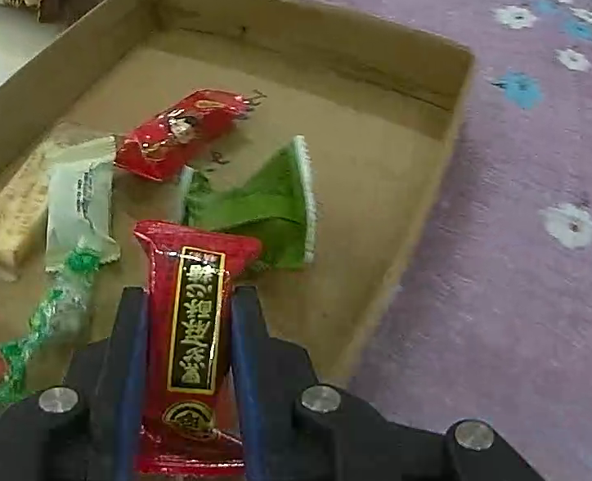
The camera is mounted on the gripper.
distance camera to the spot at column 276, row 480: 7.1 cm
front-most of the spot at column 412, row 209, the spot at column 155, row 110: the spot at column 412, row 209
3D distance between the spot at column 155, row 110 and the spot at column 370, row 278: 13.9 cm
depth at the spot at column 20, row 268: 19.7 cm
